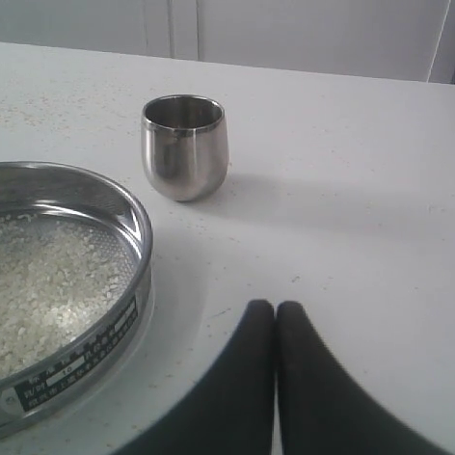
The span of the cup from edge to edge is 70 millimetres.
